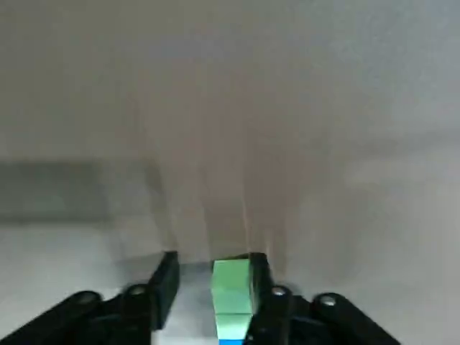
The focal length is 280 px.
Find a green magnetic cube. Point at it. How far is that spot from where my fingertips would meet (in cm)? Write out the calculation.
Where the fingertips would meet: at (216, 266), depth ≈ 15.6 cm
Green magnetic cube: at (231, 274), depth ≈ 14.3 cm
Forward = object depth - fingertip depth = 14.3 - 15.6 = -1.3 cm
Right of the fingertips ≈ 0.8 cm
Down from the fingertips ≈ 0.0 cm
Straight-line distance = sqrt(forward^2 + right^2 + down^2) = sqrt((-1.3)^2 + 0.8^2 + 0.0^2) = 1.5 cm
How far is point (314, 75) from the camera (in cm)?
11.5
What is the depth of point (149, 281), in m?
0.118
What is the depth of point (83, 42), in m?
0.113
